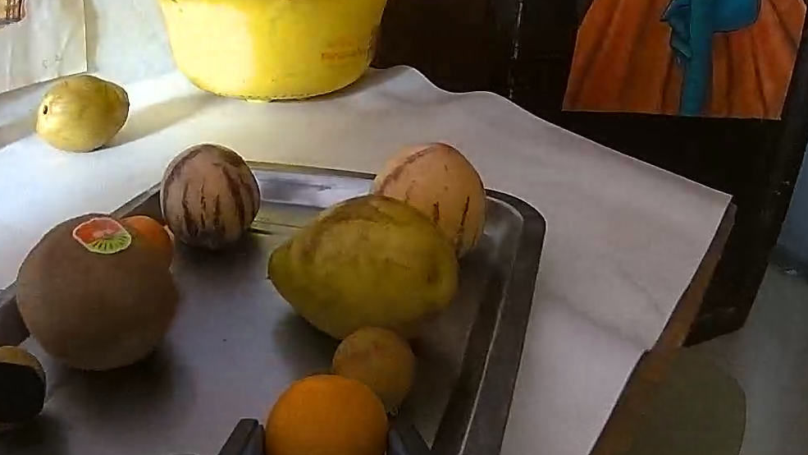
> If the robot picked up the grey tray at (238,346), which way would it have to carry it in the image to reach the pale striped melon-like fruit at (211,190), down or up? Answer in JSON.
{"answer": "up"}
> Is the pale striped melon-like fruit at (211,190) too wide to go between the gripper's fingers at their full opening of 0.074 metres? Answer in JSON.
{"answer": false}
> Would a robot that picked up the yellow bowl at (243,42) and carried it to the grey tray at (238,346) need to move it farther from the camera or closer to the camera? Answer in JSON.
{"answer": "closer"}
